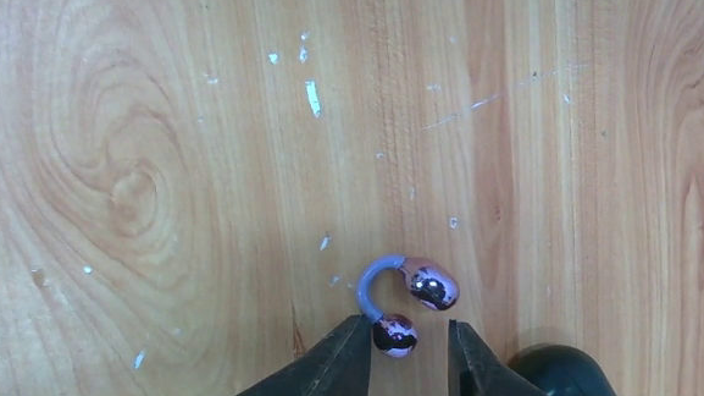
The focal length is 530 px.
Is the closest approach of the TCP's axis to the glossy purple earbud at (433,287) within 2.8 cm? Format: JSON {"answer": true}
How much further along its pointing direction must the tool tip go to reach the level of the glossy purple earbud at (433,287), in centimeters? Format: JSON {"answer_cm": 0.9}
